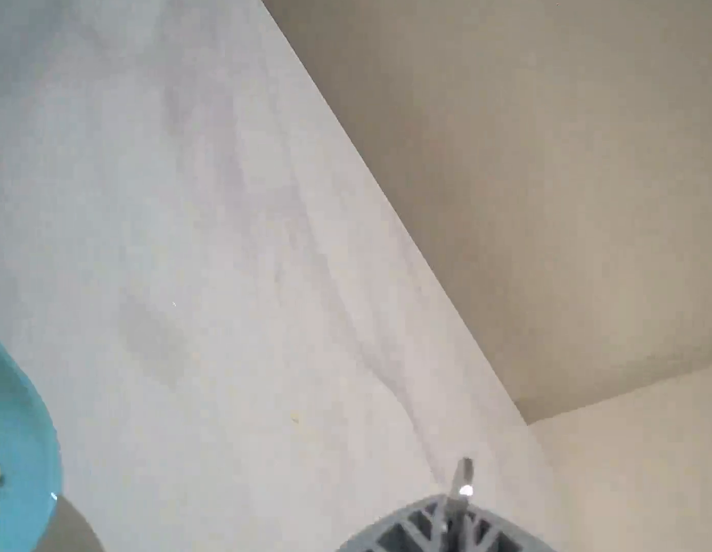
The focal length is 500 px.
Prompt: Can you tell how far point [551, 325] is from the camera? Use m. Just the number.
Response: 1.096

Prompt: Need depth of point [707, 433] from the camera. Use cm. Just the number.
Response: 97.7

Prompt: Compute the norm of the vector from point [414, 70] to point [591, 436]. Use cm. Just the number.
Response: 96.0

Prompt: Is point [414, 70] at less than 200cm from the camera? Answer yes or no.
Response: yes

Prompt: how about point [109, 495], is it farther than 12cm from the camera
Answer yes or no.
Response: yes

